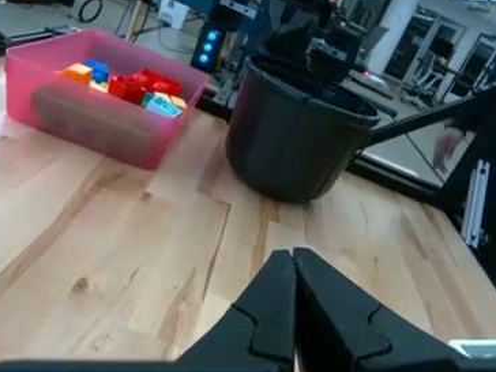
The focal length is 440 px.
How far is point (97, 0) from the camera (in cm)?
493.0
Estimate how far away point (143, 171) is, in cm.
47.3
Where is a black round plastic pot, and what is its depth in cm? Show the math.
Pixel: (304, 121)
Edge pixels: (234, 107), (347, 162)
Size in pixels = √((347 - 234)² + (162 - 107)²) = 126 px
Real size ≈ 14.9 cm
Distance from the camera = focal length × real size / size in pixels = 440 × 14.9 / 126 = 52.0 cm
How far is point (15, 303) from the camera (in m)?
0.266
